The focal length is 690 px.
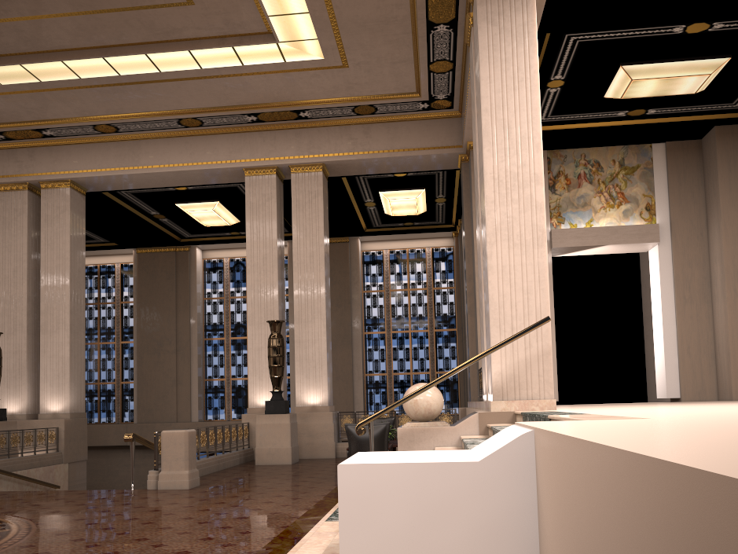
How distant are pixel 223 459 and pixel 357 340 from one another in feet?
31.8

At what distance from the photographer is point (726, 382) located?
526 inches

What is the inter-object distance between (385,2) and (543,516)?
9929 mm

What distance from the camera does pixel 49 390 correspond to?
49.8ft

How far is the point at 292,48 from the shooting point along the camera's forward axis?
495 inches

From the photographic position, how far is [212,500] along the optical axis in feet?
26.4

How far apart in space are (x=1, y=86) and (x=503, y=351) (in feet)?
36.5

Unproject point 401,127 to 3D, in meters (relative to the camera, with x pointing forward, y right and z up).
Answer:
(15.26, 0.69, 3.16)

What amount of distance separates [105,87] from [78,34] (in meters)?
1.70

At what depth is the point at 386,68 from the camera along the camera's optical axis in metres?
13.4

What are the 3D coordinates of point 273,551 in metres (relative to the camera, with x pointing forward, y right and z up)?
(5.06, -0.73, -2.08)

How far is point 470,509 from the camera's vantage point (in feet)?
10.2

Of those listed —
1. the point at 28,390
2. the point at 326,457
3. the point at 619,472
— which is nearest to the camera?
the point at 619,472

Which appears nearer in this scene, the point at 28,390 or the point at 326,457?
the point at 326,457

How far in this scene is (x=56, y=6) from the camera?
1135cm

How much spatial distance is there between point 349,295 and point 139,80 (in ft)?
32.6

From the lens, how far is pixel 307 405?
14556mm

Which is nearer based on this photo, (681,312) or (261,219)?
(681,312)

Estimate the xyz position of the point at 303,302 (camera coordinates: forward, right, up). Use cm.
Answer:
(1496, -141, -56)

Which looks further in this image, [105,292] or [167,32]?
[105,292]

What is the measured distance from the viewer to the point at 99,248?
74.4 ft

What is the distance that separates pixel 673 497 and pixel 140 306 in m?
22.5

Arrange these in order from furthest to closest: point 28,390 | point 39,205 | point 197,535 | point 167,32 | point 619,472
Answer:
point 39,205 > point 28,390 > point 167,32 > point 197,535 > point 619,472
